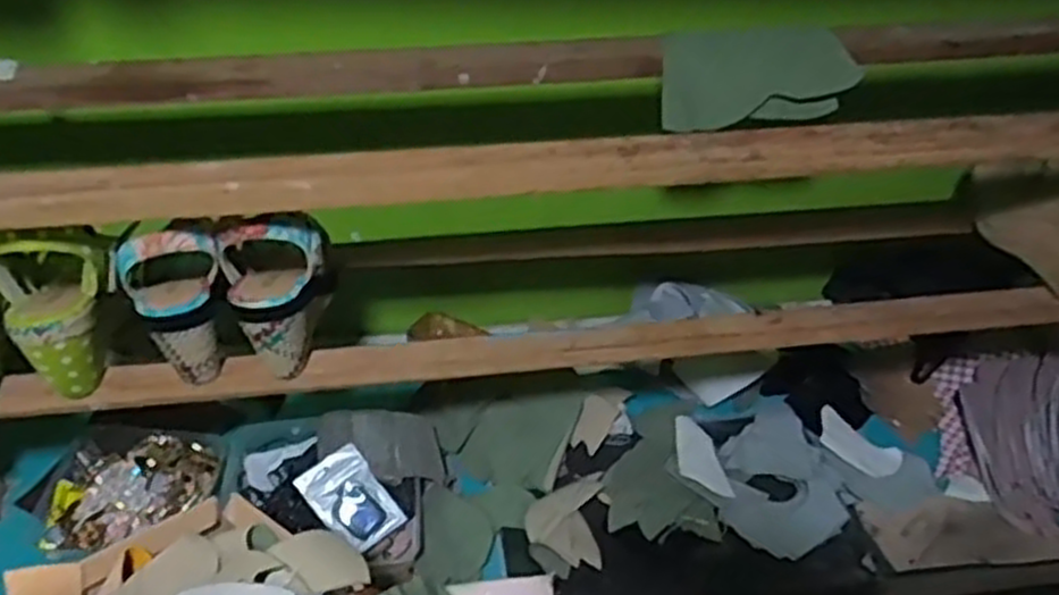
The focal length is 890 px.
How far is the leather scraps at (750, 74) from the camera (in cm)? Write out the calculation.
Edges: (661, 85), (862, 70)
True size ≈ 18.4 cm
Size in the image = sqrt((862 - 661)^2 + (85 - 70)^2) = 202 px
Depth = focal length * true size / size in the image = 890 * 18.4 / 202 = 81.1 cm
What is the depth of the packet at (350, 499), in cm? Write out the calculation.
Edges: (319, 461), (381, 544)
True size ≈ 10.4 cm
Size in the image = sqrt((381 - 319)^2 + (544 - 461)^2) = 104 px
Depth = focal length * true size / size in the image = 890 * 10.4 / 104 = 89.0 cm
